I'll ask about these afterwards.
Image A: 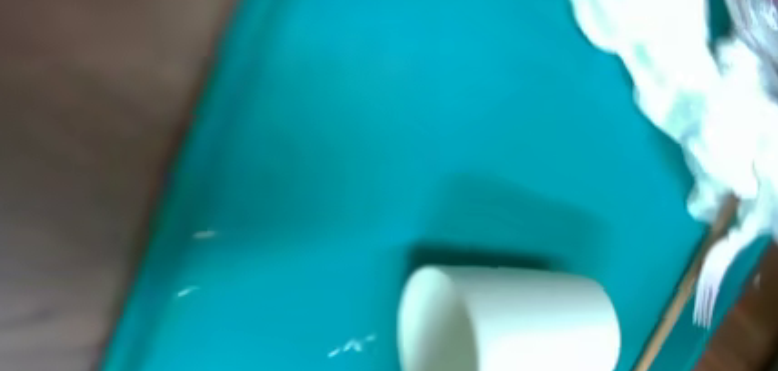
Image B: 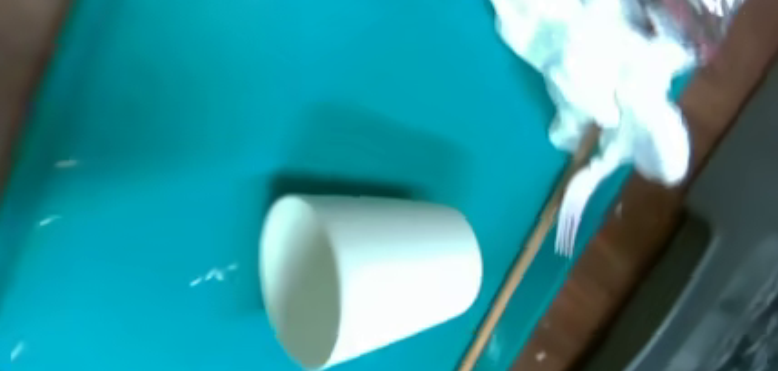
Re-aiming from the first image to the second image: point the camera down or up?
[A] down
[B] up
A
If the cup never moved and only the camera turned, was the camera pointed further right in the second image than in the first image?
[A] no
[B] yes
B
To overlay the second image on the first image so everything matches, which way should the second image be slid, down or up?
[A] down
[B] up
A
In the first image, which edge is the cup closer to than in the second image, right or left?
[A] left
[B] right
B
